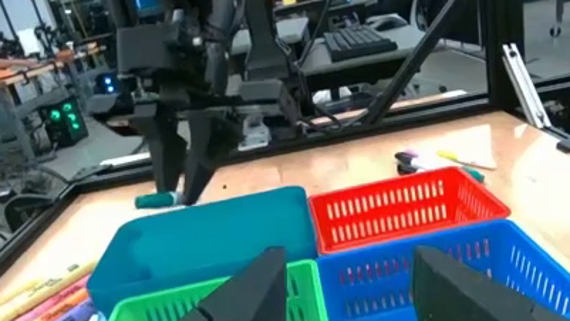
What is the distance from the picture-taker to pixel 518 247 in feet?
1.038

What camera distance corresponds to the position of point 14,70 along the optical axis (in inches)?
143.92

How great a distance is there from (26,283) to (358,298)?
1.274ft

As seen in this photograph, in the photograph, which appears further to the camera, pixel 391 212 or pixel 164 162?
pixel 391 212

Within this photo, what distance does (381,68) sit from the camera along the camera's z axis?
1.058 meters

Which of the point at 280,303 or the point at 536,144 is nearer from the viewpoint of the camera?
the point at 280,303

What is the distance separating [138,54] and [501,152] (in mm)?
461

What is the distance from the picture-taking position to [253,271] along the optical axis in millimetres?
90

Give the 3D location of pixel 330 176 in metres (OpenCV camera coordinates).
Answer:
(0.063, 0.023, 0.632)

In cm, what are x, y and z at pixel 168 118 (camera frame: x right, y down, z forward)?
(-10.0, -3.6, 40.3)

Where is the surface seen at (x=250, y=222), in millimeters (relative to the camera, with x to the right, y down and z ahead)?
(-34, 62, 458)

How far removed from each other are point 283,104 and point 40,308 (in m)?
0.304

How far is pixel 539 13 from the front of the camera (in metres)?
4.640

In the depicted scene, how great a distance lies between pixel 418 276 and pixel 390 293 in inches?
10.58

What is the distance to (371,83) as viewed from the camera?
109.1 centimetres

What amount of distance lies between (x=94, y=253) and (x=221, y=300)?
53.2 cm

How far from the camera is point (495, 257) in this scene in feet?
1.120

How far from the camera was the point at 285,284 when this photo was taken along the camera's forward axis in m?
0.099

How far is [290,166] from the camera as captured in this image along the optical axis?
69.7 cm

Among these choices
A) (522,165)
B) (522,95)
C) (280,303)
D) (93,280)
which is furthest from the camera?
(522,95)

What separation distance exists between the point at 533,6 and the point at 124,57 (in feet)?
17.744

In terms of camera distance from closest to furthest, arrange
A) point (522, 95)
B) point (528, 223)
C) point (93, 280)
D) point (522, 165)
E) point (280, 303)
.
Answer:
point (280, 303)
point (93, 280)
point (528, 223)
point (522, 165)
point (522, 95)
